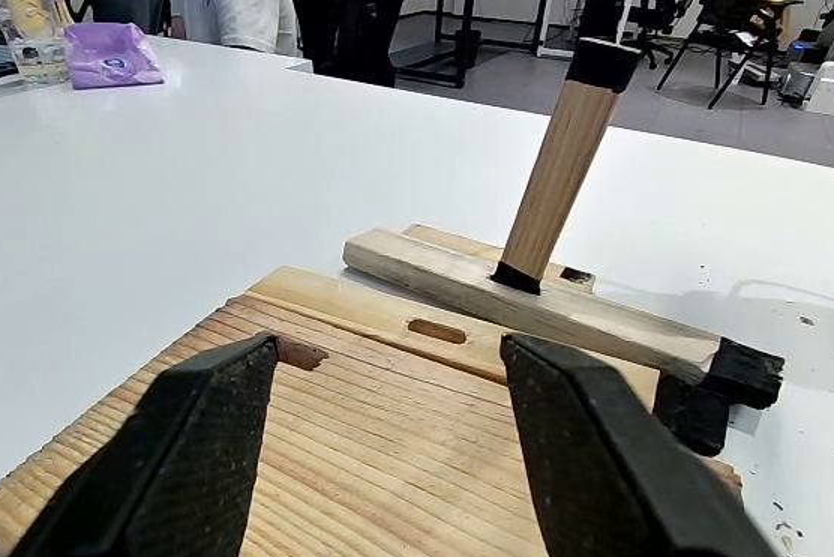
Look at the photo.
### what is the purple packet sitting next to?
it's next to a clear glass on the white table.

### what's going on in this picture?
a gripper with two dark fingers is held over some wooden pieces on a white table, with an office-like room behind.

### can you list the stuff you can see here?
wooden boards, an upright wooden stick, black gripper fingers, a purple packet, a clear glass, a white table, chairs

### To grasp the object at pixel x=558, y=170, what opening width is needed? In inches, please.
The physical width of the object at pixel x=558, y=170 comes out to 1.0 inches.

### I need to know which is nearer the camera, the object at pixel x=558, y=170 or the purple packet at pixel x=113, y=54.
In the depth comparison of the object at pixel x=558, y=170 and the purple packet at pixel x=113, y=54, the closer one is the object at pixel x=558, y=170.

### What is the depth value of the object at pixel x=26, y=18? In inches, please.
From the viewpoint of this photo, the object at pixel x=26, y=18 is 23.7 inches away.

